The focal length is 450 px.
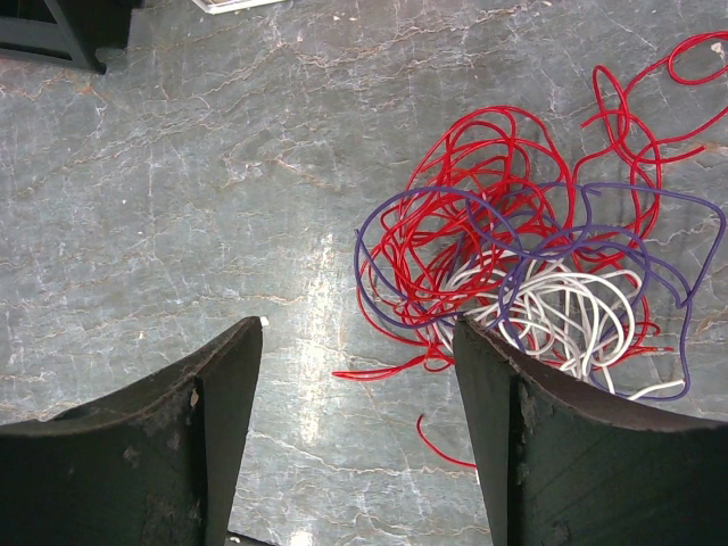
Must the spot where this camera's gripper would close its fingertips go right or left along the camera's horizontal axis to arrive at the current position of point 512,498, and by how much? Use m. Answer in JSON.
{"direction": "right", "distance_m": 0.034}

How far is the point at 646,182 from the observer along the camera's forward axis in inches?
8.99

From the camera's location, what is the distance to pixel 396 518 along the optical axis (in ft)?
0.892

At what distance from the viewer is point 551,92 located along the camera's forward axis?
0.780 feet

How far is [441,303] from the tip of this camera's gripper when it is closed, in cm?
10.7

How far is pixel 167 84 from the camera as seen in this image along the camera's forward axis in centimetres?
30.0

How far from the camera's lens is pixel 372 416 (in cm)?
27.3

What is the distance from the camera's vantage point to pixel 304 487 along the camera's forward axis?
0.288 m

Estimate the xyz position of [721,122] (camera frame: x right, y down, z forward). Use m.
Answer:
(0.178, -0.075, 0.218)

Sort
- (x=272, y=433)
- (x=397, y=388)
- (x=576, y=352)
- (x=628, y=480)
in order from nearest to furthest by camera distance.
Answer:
(x=628, y=480), (x=576, y=352), (x=397, y=388), (x=272, y=433)

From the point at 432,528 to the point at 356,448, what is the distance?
0.213 feet

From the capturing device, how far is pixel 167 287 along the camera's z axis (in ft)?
1.010

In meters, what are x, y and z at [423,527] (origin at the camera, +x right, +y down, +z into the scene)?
(0.037, 0.154, 0.268)

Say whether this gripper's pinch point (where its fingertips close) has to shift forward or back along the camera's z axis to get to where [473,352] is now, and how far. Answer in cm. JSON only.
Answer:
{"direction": "back", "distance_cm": 2.6}

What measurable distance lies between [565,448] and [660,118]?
22.4 cm

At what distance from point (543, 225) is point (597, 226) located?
0.087ft

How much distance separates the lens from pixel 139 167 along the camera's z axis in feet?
1.015

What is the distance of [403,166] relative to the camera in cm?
26.1

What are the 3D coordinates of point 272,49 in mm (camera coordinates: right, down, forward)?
(-57, -142, 279)

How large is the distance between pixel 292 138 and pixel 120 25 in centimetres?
14.7

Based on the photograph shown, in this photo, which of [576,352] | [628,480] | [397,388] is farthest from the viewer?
[397,388]

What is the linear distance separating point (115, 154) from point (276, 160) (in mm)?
127

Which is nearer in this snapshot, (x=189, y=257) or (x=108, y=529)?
(x=108, y=529)

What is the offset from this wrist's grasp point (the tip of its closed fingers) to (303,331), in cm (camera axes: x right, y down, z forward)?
(-3.5, 1.8, 13.3)

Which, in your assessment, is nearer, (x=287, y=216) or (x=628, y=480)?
(x=628, y=480)

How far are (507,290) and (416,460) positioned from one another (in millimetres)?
118
